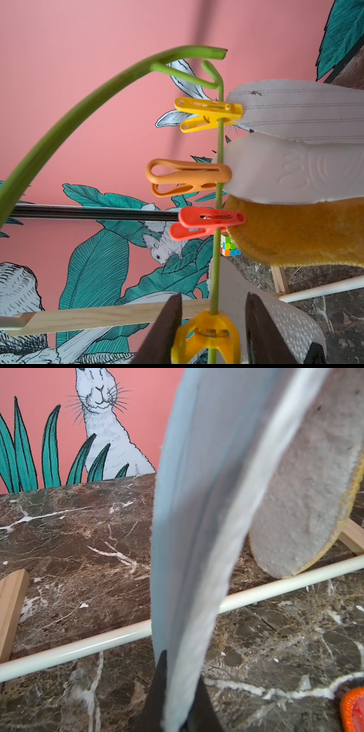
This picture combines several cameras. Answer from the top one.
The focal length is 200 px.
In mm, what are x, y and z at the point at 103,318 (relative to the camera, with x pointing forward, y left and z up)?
(332, 119, -197)

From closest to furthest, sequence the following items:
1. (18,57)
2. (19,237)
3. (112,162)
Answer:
(18,57) → (112,162) → (19,237)

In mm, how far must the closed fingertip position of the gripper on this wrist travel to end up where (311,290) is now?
322

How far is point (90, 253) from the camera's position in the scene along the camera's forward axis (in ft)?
2.56

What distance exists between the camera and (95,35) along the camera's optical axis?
345 mm

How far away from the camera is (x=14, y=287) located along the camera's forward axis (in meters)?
0.70

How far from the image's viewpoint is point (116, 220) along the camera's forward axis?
0.85 metres

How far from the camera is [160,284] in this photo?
0.77 meters

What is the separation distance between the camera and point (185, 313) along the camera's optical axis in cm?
34.7

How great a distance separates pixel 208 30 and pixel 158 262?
0.71 metres

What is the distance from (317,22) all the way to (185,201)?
2.057 feet

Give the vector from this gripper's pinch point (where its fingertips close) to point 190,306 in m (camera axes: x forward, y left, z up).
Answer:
(0.263, -0.002, -0.152)

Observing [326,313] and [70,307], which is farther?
[70,307]

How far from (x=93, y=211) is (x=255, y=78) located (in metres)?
0.71

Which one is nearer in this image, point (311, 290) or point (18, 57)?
point (311, 290)

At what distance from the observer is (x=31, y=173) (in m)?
0.10

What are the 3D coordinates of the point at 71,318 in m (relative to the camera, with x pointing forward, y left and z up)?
(0.325, 0.161, -0.190)

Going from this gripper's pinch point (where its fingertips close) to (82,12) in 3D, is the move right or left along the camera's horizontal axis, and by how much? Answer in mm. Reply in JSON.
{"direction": "left", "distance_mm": 153}

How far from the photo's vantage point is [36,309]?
26.71 inches

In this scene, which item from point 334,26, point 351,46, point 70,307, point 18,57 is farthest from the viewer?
point 70,307

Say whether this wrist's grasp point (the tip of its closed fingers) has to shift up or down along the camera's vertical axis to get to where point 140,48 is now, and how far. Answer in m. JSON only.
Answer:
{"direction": "up", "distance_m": 0.258}

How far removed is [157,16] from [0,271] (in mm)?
816

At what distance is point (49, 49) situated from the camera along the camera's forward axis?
0.37m

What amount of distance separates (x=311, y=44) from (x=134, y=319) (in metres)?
0.52

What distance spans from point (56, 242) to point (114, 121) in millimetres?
518

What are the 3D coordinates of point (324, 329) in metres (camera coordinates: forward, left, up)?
(0.304, -0.238, -0.229)

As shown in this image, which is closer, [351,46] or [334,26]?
[334,26]
